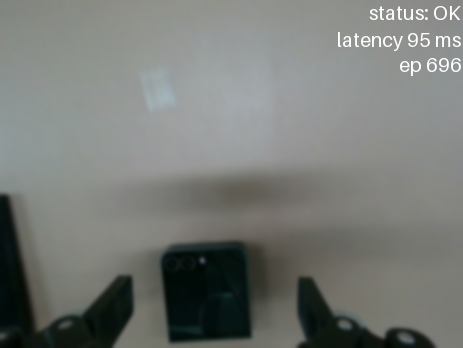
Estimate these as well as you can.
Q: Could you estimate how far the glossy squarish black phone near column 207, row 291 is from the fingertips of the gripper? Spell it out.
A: Seven centimetres
